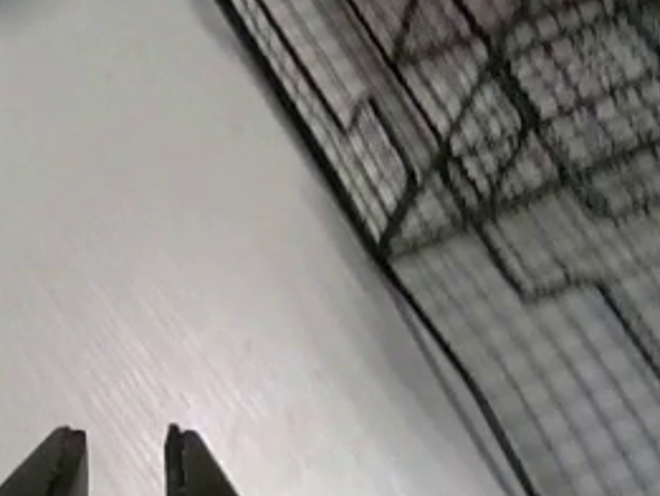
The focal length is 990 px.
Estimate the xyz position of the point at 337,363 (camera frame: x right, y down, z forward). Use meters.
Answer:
(0.003, 0.051, 0.437)

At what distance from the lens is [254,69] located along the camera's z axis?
501 mm

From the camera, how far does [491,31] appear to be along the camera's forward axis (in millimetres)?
536

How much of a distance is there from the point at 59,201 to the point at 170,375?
99mm

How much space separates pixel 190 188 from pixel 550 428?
0.630 ft

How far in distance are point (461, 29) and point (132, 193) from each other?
19.1 cm

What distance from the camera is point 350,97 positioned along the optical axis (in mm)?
502

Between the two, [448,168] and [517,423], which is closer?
[517,423]

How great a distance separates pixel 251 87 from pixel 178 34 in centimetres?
4.8

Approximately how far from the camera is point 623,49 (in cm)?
54.4

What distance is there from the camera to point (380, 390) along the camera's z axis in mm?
434

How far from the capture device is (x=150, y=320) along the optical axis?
16.93 inches

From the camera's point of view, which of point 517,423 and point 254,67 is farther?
point 254,67

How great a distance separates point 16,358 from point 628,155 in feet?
1.009

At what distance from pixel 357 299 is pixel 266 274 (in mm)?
42

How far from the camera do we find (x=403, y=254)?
464 millimetres

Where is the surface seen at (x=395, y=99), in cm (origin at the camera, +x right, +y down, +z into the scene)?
(3.0, -7.1, 50.5)

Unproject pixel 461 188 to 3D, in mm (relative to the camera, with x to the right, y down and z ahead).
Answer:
(60, -27, 487)

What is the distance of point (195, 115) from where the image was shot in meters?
0.483

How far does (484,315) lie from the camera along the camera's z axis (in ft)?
1.502
